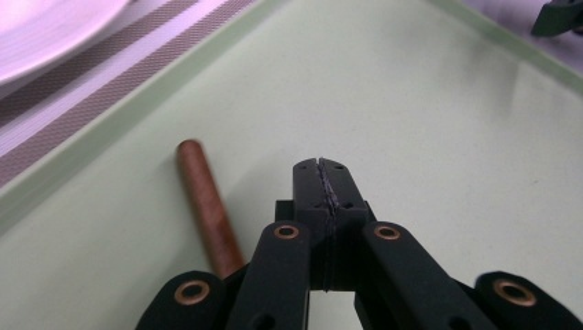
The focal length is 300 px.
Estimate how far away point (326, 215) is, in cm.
7.7
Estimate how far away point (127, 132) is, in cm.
13.2
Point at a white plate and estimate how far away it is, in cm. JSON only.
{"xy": [46, 25], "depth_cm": 12.1}
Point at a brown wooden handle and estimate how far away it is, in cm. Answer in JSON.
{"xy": [223, 252], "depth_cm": 11.2}
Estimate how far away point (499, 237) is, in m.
0.16
